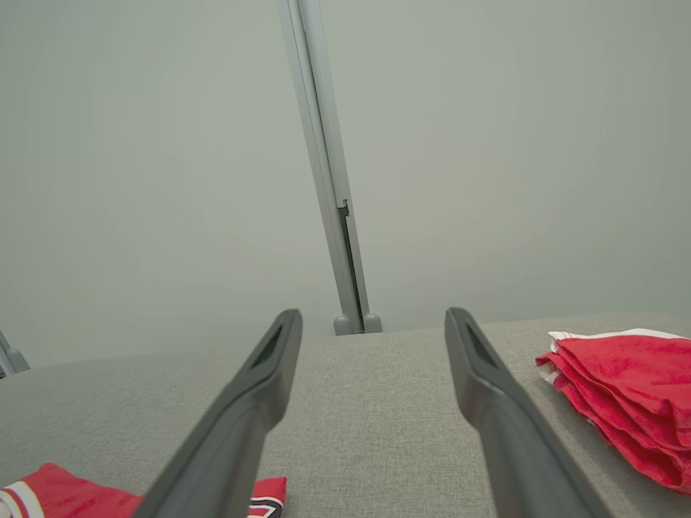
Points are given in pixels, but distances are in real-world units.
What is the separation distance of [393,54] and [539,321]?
1.654 ft

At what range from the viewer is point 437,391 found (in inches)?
12.29

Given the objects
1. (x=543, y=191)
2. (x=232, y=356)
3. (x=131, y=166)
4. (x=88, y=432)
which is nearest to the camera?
(x=88, y=432)

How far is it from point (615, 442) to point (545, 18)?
25.69 inches

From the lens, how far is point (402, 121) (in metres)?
0.66

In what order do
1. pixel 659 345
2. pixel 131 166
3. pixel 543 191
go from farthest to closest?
pixel 131 166 > pixel 543 191 > pixel 659 345

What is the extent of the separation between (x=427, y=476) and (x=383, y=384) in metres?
0.11

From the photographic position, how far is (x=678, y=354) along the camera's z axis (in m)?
0.26

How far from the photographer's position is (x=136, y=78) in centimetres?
71.7

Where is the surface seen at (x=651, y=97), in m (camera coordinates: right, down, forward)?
(0.518, -0.277, 0.578)

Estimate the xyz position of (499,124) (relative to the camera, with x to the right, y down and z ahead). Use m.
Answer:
(0.272, -0.239, 0.633)

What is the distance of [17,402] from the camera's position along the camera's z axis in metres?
0.45

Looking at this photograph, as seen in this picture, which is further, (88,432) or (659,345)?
(88,432)

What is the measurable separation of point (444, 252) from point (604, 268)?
0.32 meters

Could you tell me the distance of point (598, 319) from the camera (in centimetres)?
39.6

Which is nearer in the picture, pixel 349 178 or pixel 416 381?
pixel 416 381

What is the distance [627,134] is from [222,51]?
0.73 metres

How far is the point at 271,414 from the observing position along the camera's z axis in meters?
0.08

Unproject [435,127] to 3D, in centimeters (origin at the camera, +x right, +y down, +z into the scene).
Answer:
(16.2, -23.6, 65.3)

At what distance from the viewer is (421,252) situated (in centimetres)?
72.2

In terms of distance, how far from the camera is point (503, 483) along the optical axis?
6.2cm

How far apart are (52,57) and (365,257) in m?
0.73
